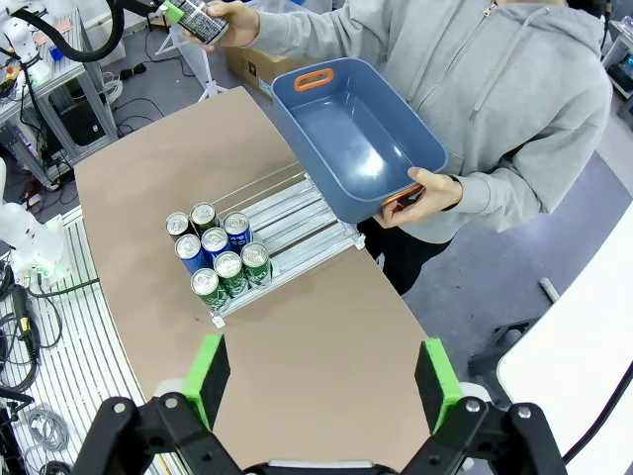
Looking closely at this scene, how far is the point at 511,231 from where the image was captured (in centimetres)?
190.6

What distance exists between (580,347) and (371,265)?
0.624 metres

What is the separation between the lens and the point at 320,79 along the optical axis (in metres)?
0.615

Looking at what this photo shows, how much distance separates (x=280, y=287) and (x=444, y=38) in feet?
1.973

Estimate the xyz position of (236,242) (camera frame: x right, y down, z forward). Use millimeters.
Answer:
(-156, -8, 698)

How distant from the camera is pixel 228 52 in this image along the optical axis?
2188 millimetres

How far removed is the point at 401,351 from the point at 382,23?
69.3 cm

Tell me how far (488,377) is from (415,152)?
134.7 centimetres

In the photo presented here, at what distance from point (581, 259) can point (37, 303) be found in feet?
9.093

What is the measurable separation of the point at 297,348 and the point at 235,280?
19.4 cm

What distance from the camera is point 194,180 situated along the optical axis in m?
0.886

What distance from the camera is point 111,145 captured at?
93.2cm

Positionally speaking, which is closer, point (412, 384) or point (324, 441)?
point (324, 441)

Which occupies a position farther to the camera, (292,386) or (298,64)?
(298,64)

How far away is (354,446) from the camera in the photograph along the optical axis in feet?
2.081

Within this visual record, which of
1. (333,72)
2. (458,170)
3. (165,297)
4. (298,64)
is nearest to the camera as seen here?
(333,72)

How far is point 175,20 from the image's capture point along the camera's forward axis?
1.397ft

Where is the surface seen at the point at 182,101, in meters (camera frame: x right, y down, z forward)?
(-0.922, -1.012, 2.218)

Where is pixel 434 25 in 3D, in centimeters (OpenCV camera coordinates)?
(21.3, -39.4, 52.2)

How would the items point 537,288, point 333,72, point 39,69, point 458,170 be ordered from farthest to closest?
point 537,288
point 39,69
point 458,170
point 333,72

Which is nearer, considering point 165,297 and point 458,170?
point 458,170

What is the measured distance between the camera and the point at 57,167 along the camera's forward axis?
176.0 cm

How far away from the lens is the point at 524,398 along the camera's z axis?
2.230 ft
